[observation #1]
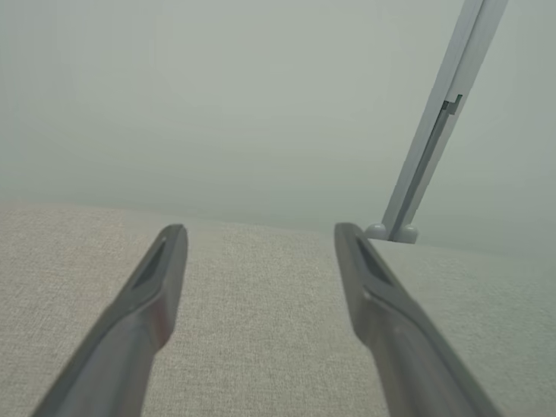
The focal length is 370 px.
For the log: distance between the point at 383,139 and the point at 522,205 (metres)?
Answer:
About 0.351 metres apart.
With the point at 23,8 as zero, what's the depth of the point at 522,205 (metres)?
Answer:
Roughly 0.249 metres farther from the camera.
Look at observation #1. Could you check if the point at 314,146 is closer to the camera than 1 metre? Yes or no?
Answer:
Yes.
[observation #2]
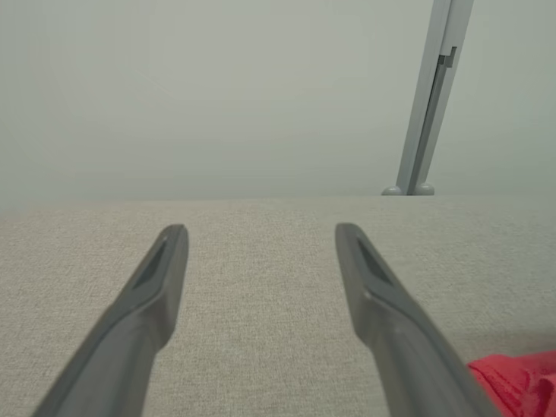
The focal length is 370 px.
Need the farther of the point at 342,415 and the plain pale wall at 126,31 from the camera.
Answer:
The more distant is the plain pale wall at 126,31.
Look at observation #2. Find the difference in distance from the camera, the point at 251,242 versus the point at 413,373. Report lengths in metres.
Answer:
The gap is 0.280 metres.
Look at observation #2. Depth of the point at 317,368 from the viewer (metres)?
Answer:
It's about 0.224 metres away.
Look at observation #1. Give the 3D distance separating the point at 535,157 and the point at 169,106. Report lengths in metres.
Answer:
Roughly 0.686 metres in a straight line.
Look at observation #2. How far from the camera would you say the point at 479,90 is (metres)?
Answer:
Around 0.685 metres.
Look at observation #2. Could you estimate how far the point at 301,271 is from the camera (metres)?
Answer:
It's roughly 0.303 metres from the lens.
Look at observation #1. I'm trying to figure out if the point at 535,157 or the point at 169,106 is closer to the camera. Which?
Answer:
Closer: the point at 169,106
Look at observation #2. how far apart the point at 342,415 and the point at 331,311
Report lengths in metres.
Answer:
I'd say 0.076 metres.
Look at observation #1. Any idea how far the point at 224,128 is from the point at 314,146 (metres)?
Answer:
~0.159 metres
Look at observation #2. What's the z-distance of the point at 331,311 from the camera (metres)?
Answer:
Maybe 0.264 metres.
